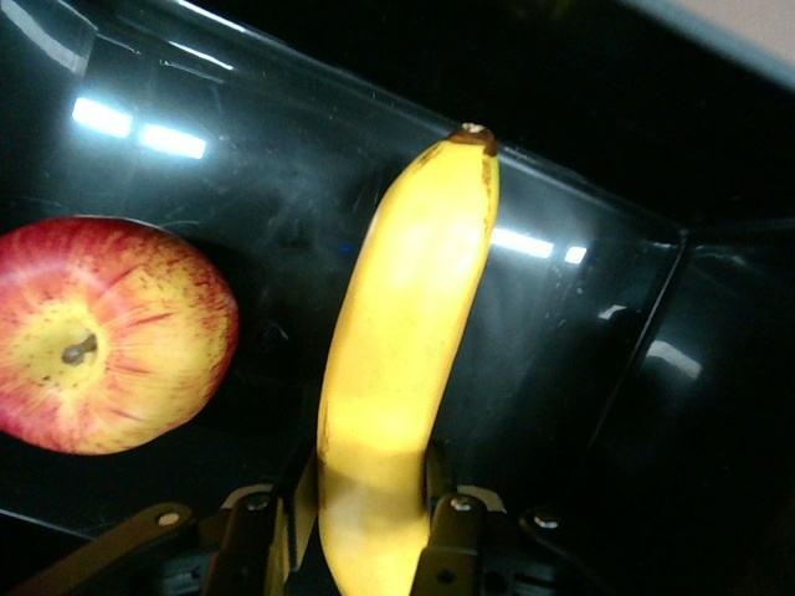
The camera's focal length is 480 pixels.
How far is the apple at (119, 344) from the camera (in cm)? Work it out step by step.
Real span ~ 6.5 cm
Opposite edges: (119, 220), (119, 451)
Span in the image = 451 - 220 = 231 px
Distance = focal length * real span / span in the image = 480 * 6.5 / 231 = 13.5 cm
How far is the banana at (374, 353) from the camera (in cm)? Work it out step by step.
Real span ~ 3.5 cm
Opposite edges: (330, 344), (450, 370)
Span in the image = sqrt((450 - 330)**2 + (370 - 344)**2) = 123 px
Distance = focal length * real span / span in the image = 480 * 3.5 / 123 = 13.7 cm
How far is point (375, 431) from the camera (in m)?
0.134
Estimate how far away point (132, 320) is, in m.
0.126
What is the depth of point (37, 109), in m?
0.178
